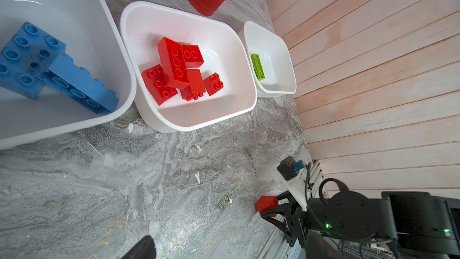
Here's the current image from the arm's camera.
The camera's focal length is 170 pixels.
teleop check: sideways distance from claw to the blue brick near (34, 57)? Round it. Tell me briefly.
Looks like 8 in left.
How much up-down offset separates the blue brick near (34, 57) from the TCP's approach line in the tool frame? Round it. Answer in a sentence.
The blue brick near (34, 57) is 3 in up.
